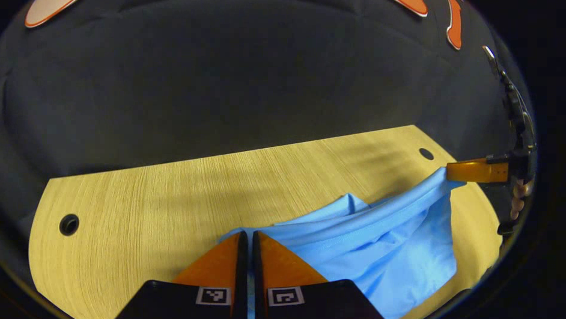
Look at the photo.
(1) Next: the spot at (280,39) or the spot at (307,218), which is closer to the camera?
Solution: the spot at (280,39)
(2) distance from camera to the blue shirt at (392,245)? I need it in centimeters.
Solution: 22.8 centimeters
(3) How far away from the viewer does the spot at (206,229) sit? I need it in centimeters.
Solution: 23.9 centimeters
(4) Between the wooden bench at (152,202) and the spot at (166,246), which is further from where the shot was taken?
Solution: the wooden bench at (152,202)
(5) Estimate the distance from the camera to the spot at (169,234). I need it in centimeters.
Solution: 21.8 centimeters
